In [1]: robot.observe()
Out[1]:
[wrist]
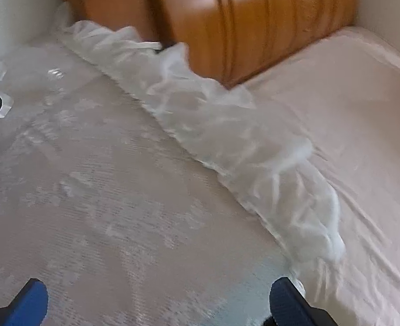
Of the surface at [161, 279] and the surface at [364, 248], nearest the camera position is the surface at [161, 279].
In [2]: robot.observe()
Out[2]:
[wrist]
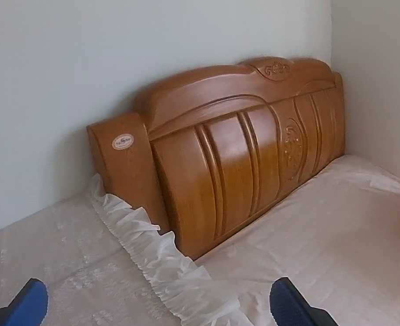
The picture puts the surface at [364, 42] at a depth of 1297 mm.
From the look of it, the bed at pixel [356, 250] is 885 mm from the camera.
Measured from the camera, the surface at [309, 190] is 1222 mm away.
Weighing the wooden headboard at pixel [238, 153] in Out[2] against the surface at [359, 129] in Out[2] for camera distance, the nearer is the wooden headboard at pixel [238, 153] in Out[2].
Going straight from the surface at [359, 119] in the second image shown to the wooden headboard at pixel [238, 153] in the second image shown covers 1102 mm.
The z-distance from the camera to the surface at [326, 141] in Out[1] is 689 mm.
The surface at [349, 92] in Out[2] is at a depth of 1488 mm.
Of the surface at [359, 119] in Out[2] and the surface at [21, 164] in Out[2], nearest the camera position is the surface at [21, 164] in Out[2].
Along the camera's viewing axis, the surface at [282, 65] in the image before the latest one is 875 mm out.
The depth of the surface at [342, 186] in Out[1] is 610 mm.
